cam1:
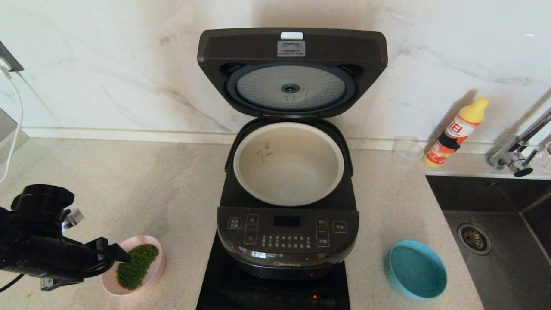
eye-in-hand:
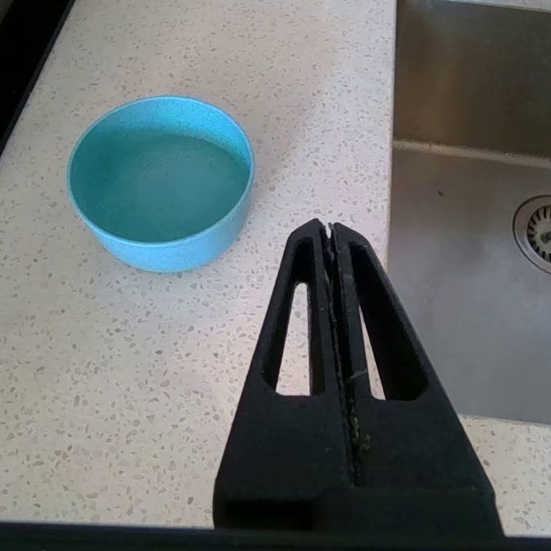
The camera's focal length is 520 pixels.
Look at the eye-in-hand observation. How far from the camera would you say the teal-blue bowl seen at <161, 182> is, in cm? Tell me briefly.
Maybe 37.9 centimeters.
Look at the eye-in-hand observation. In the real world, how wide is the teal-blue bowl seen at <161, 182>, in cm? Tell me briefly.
It measures about 12.4 centimeters.
